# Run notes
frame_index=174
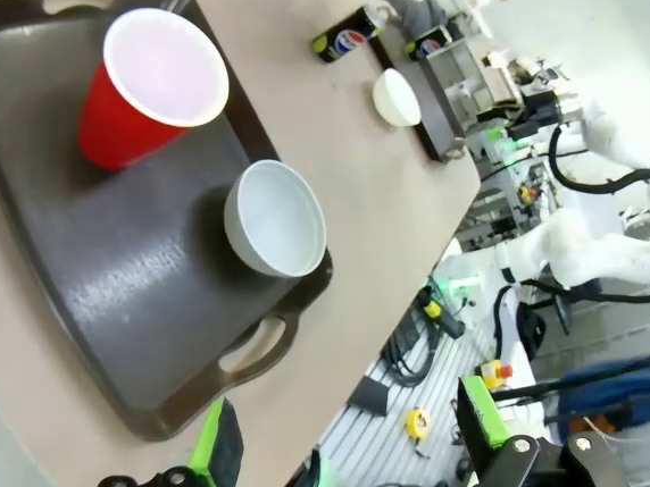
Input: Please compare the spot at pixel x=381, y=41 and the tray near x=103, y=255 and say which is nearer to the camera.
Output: tray near x=103, y=255
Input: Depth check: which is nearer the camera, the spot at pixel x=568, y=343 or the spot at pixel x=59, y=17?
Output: spot at pixel x=59, y=17
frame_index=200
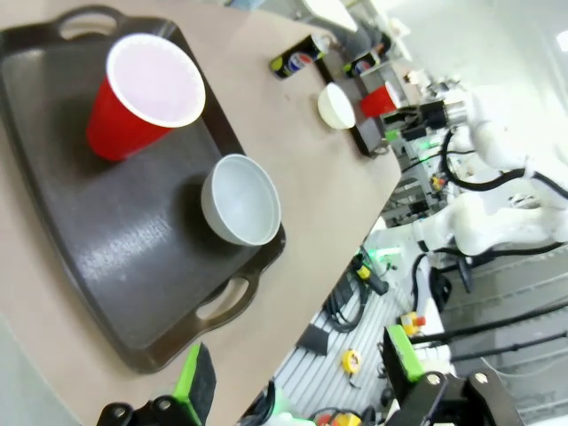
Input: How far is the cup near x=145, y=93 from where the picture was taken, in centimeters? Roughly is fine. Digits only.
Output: 29
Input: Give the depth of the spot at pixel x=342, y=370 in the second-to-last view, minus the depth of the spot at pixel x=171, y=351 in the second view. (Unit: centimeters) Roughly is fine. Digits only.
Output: 18
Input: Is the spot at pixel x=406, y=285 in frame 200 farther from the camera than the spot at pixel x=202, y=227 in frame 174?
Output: yes
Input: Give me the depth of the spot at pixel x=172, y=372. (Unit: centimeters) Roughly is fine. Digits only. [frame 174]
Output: 30
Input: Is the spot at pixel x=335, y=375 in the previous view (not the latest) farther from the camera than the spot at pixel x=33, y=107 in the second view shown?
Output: yes
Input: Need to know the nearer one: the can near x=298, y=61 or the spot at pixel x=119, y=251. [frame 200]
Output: spot at pixel x=119, y=251
